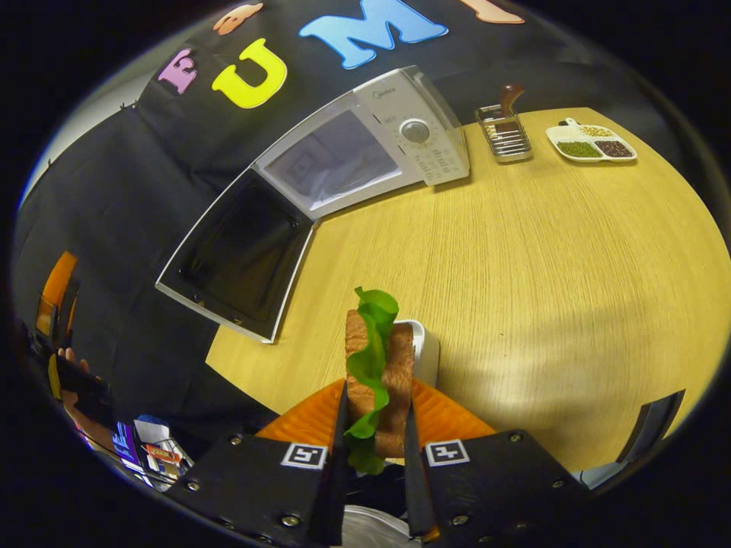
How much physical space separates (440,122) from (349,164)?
0.220 m

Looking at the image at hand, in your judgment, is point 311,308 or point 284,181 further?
point 284,181

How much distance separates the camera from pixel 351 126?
1.186 feet

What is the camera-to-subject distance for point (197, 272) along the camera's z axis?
31.9 centimetres

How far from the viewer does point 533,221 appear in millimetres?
248

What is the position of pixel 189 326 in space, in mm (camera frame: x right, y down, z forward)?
(-875, 289, 949)

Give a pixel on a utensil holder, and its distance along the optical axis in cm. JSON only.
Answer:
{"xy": [504, 129], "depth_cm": 27.9}

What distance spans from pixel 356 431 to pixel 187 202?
1410 mm

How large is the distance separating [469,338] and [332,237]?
365 mm

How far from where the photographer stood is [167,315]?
892 mm

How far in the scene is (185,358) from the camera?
2.844ft

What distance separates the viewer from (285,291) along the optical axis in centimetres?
44.5

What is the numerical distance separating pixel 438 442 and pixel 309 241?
0.527 meters

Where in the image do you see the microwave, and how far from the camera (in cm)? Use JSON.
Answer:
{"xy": [410, 129], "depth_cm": 29.3}

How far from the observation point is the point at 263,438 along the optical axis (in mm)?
65

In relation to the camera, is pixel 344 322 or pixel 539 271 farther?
pixel 344 322

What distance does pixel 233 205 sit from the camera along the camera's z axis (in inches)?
15.94

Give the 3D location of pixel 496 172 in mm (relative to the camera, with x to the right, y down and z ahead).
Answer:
(223, -199, 340)

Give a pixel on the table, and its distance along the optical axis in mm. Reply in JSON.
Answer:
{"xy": [531, 290], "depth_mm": 208}

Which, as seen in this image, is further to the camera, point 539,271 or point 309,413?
point 539,271
